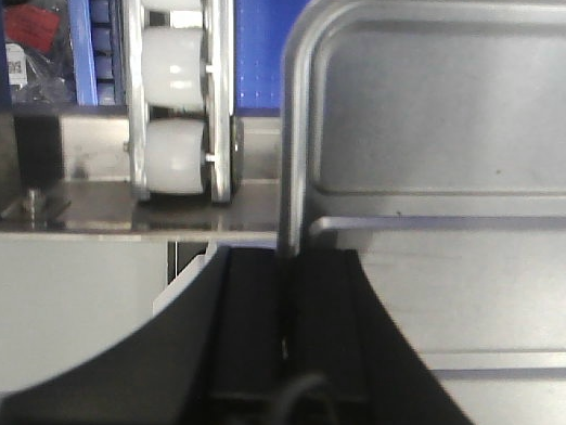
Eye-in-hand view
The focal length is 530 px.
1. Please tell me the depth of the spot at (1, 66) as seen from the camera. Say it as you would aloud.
Twenty-one centimetres
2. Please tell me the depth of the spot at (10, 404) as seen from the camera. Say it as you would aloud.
Six centimetres
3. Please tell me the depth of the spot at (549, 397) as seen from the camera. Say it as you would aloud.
Fifteen centimetres
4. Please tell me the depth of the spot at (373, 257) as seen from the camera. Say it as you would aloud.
Thirteen centimetres
